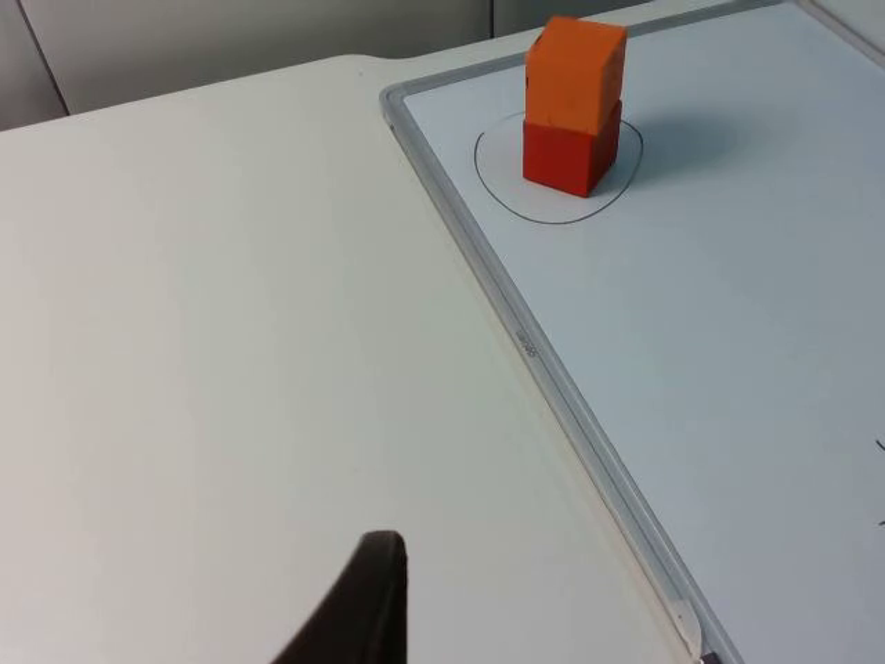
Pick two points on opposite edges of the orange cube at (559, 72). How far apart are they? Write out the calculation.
Real span ≈ 6.3 cm
Edges: (526, 67), (621, 82)
Span in the image = √((621 - 526)² + (82 - 67)²) = 96 px
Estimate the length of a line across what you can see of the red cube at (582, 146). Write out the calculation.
Real span ≈ 6.7 cm
Edges: (522, 141), (616, 150)
Span in the image = √((616 - 522)² + (150 - 141)²) = 94 px
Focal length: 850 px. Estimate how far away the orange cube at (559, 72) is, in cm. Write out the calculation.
Distance from the camera = focal length · real span / span in the image = 850 · 6.3 / 96 = 55.8 cm
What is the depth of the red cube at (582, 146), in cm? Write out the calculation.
Distance from the camera = focal length · real span / span in the image = 850 · 6.7 / 94 = 60.6 cm
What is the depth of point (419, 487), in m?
0.44
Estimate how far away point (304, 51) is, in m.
0.78
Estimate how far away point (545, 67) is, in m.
0.53
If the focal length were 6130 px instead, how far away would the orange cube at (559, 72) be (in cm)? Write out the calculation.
Distance from the camera = focal length · real span / span in the image = 6130 · 6.3 / 96 = 402.3 cm
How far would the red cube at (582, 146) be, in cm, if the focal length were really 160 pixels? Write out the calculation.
Distance from the camera = focal length · real span / span in the image = 160 · 6.7 / 94 = 11.4 cm
